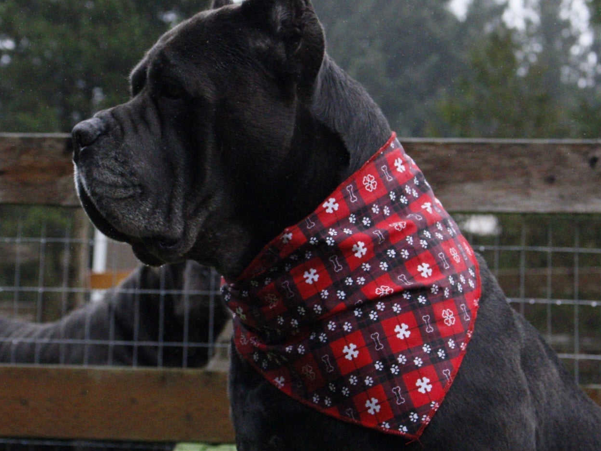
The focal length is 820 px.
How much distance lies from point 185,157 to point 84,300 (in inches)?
126

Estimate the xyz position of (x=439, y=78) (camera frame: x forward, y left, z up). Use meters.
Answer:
(31.77, -5.30, 5.62)

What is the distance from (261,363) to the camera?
6.84 ft

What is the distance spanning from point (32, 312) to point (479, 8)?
3209 centimetres

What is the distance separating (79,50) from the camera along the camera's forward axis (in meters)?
13.9

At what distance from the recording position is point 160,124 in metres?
2.00

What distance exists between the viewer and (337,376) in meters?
1.96

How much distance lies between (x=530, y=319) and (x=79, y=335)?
4.87m

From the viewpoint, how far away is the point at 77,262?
4.80 meters

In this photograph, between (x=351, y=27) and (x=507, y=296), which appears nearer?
(x=507, y=296)

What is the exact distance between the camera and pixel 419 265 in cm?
201

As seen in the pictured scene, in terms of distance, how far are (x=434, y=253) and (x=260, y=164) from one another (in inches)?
18.8

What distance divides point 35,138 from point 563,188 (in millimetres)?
1879

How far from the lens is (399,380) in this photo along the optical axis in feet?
6.28

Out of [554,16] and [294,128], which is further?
[554,16]

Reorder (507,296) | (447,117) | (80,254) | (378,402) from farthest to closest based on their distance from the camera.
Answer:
1. (447,117)
2. (507,296)
3. (80,254)
4. (378,402)

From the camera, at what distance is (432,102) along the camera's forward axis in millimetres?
28006

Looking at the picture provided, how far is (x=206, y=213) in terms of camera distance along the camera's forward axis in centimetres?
202

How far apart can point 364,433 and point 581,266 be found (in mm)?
8842

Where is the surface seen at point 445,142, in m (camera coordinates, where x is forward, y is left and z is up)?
(2.91, -0.50, 0.29)

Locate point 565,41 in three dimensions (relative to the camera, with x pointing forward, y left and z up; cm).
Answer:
(4045, -1272, 888)

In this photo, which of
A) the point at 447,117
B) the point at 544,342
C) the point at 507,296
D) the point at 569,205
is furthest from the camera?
the point at 447,117

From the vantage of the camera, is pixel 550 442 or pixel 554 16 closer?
pixel 550 442
